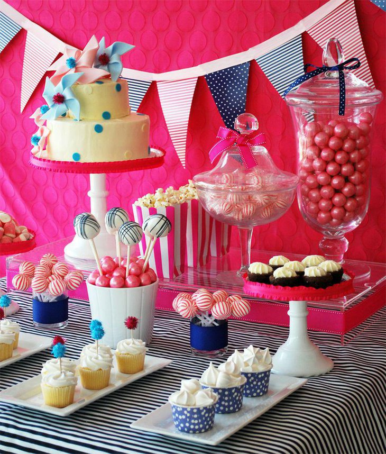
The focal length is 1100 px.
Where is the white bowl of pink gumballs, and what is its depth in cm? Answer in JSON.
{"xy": [123, 298], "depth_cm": 164.2}
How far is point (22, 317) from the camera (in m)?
1.782
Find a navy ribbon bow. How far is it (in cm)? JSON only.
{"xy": [324, 70], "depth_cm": 179.3}
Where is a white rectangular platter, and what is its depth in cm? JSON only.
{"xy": [222, 421], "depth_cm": 140.7}
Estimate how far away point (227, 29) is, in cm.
202.8
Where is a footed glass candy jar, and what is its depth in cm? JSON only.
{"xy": [334, 150], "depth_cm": 176.8}
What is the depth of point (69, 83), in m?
1.819
